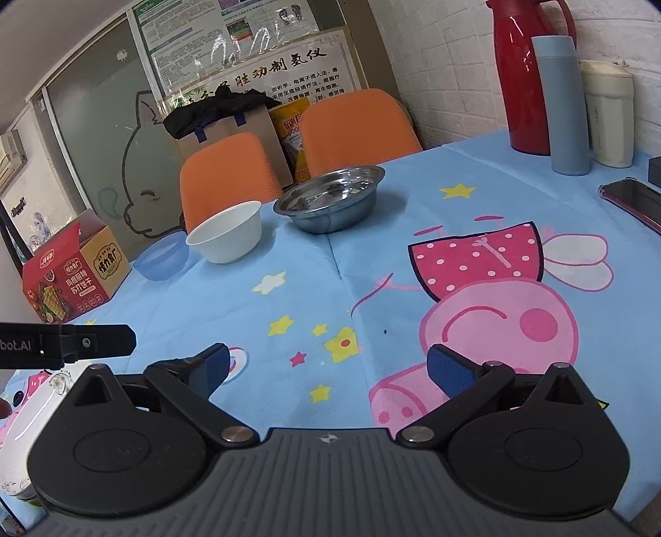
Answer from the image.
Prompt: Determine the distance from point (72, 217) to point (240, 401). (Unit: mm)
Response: 1986

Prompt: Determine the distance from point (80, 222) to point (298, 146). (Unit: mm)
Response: 967

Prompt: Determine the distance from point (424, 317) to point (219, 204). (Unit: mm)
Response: 886

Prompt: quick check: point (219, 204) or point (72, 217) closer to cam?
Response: point (219, 204)

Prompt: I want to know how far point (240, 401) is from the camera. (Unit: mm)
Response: 189

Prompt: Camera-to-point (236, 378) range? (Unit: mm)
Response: 209

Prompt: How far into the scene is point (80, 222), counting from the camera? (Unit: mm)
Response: 410

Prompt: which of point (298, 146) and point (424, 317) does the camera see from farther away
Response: point (298, 146)

